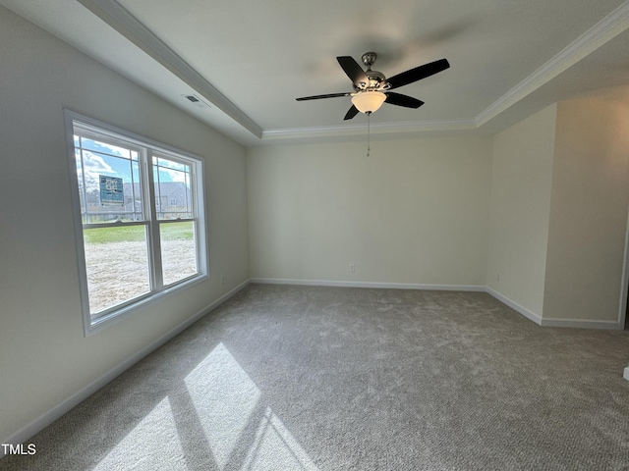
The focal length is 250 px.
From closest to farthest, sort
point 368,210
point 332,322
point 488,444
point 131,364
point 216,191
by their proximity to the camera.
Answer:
point 488,444 → point 131,364 → point 332,322 → point 216,191 → point 368,210

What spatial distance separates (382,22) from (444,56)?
788 mm

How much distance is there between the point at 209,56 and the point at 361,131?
8.05ft

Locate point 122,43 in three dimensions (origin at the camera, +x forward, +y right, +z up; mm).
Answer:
(1795, -1396, 1396)

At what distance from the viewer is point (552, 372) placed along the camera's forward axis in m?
2.15

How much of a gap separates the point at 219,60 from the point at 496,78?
9.09 feet

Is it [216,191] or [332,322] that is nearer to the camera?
[332,322]

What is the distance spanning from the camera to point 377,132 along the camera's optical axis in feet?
12.9

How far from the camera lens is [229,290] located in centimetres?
416

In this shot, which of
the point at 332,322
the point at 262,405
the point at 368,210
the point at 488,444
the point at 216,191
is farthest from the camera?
the point at 368,210

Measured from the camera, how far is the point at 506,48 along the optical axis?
6.81 ft

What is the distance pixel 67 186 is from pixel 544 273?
482cm

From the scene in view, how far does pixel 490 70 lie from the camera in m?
2.41

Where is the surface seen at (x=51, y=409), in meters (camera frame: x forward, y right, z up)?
(1.67, -1.77, -1.18)

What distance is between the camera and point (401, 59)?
2.26 m

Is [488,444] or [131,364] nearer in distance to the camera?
[488,444]

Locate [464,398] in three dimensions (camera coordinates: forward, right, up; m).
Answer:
(1.85, 1.12, -1.22)

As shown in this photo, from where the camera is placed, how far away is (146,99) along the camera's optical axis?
8.08ft

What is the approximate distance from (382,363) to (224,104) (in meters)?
3.35

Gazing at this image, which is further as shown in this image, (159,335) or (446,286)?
(446,286)

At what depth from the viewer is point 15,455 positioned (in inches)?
56.4

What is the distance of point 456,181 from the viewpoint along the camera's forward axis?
4211 millimetres

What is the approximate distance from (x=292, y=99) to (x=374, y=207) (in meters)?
2.30
